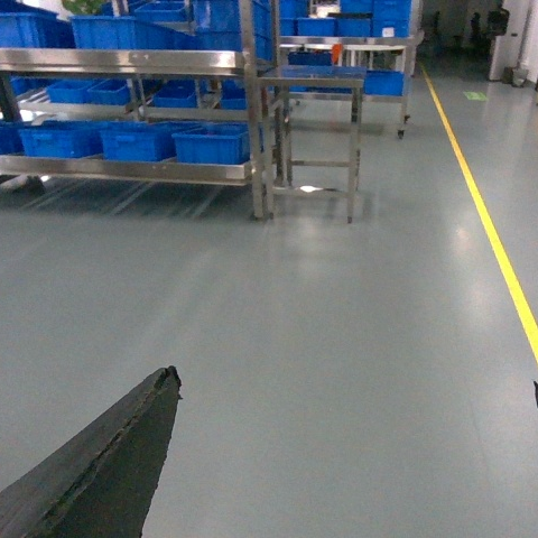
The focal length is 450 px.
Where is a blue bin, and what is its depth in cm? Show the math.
Location: (211, 145)
Edge pixels: (175, 144), (248, 144)
Size in pixels = 248 − 175 = 73 px
Real size ≈ 38.0 cm
Distance from the camera = focal length × real size ÷ size in pixels = 450 × 38.0 ÷ 73 = 234.2 cm
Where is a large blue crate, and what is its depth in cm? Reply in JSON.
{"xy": [34, 30], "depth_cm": 215.6}
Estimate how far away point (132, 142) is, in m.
2.430
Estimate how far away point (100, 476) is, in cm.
6.9
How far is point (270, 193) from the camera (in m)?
2.579
